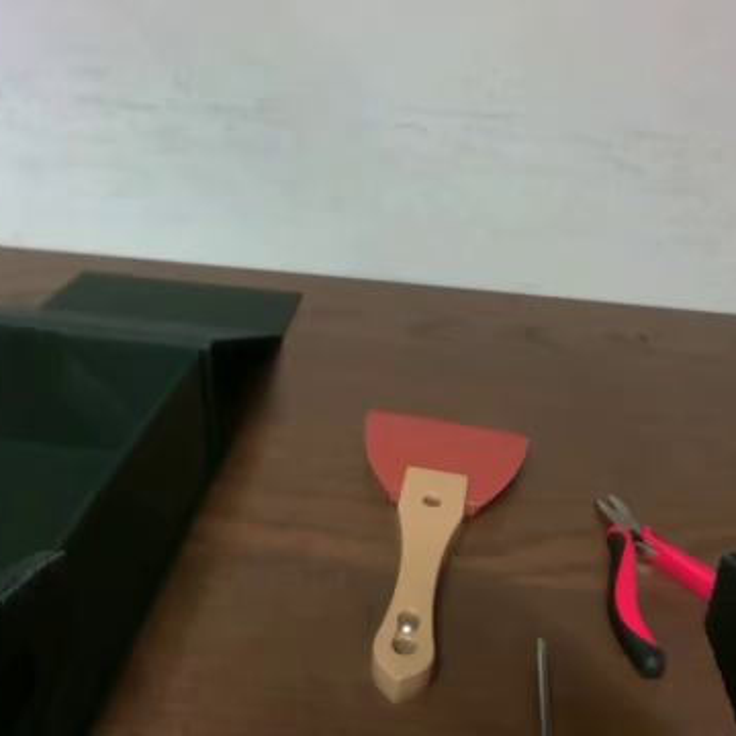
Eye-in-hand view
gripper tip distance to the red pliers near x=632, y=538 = 28 cm
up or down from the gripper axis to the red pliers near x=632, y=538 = down
